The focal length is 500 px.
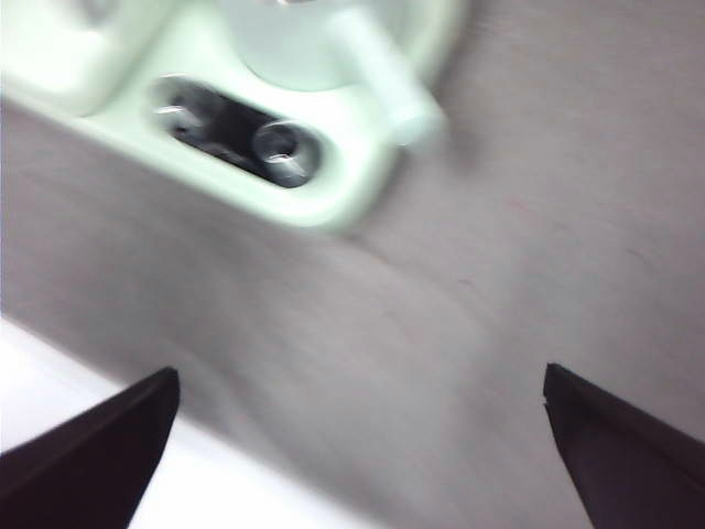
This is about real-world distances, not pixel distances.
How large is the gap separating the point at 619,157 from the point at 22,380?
48.1cm

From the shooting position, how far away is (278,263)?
0.377 m

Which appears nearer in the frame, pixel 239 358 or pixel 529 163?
pixel 239 358

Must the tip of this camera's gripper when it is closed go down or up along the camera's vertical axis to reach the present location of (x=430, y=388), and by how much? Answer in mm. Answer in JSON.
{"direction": "down", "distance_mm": 57}

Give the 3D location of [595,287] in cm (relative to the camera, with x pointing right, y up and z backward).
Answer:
(17.1, -1.8, -36.5)

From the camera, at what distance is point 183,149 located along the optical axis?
34.8 centimetres

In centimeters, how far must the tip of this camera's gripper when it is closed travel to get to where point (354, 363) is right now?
23.2

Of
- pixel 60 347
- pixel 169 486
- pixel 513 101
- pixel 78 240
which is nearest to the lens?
pixel 169 486

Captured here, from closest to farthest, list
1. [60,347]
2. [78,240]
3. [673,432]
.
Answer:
[673,432] → [60,347] → [78,240]

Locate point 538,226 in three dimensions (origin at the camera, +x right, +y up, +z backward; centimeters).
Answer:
(13.6, 2.8, -38.2)

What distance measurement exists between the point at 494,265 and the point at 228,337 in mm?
203

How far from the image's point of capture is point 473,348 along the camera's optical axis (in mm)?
353

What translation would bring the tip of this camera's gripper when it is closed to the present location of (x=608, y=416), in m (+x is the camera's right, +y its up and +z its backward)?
(0.046, 0.001, 0.029)

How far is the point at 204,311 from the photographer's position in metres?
0.367

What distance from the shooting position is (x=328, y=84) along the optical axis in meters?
0.352

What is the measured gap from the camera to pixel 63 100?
0.341 meters

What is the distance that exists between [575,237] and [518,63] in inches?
6.50

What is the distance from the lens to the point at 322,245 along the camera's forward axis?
1.251 feet

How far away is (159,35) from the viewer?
376 millimetres

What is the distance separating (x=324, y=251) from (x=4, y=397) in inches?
9.77

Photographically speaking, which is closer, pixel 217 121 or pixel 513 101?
pixel 217 121

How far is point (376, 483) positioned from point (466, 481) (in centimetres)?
5.9

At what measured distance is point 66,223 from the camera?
39.3 cm

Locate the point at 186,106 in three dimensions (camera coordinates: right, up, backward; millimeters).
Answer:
(-118, 106, -337)

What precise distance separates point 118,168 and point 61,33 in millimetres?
105

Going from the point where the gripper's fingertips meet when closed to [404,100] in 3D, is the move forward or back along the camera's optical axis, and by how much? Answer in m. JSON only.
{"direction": "forward", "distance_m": 0.151}

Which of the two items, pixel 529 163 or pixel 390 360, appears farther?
pixel 529 163
